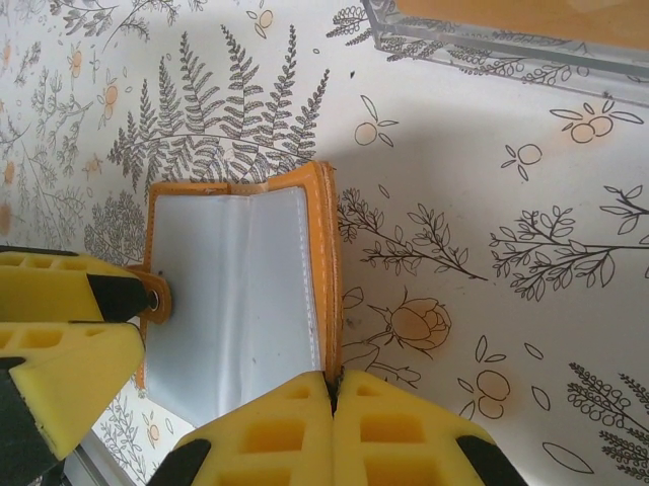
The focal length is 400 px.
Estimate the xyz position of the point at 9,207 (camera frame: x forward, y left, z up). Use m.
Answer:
(0.327, 0.265, 0.030)

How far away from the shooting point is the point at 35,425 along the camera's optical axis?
0.363ft

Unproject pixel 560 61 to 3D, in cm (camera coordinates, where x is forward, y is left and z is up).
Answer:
(10.0, -5.9, 4.6)

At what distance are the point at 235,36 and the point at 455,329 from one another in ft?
0.50

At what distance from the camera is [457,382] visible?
0.12 m

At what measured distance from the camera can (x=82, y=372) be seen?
11.9cm

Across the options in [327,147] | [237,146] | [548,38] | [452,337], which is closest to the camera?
[548,38]

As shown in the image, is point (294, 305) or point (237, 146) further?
point (237, 146)

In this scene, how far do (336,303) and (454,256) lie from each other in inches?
1.62

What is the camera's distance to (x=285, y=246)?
4.77 inches

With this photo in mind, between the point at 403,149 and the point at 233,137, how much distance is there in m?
0.08

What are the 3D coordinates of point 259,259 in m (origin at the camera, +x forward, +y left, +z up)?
(0.132, 0.023, -0.006)

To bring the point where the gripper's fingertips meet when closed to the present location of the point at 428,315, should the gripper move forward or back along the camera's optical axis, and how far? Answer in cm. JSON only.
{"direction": "forward", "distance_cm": 2.7}

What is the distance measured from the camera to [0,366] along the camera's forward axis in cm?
10.4

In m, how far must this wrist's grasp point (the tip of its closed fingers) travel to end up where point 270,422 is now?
0.03

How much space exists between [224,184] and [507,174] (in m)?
0.11

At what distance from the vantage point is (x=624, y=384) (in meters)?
0.09

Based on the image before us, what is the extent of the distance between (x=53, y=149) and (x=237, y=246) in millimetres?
225

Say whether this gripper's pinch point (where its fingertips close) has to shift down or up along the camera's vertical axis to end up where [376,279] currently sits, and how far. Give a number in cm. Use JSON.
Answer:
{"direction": "up", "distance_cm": 2.3}

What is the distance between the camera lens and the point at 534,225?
0.344ft

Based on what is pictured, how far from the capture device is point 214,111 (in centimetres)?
18.0

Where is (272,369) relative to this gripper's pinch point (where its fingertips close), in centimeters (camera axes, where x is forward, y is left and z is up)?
(3.1, 1.9, -0.4)

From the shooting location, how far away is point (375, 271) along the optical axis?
0.431 ft

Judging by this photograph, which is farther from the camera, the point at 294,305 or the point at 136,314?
the point at 136,314

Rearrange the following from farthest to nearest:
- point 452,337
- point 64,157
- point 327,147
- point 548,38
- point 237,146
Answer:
point 64,157 → point 237,146 → point 327,147 → point 452,337 → point 548,38

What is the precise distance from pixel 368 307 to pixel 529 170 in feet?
0.21

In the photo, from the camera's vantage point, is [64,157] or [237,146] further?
[64,157]
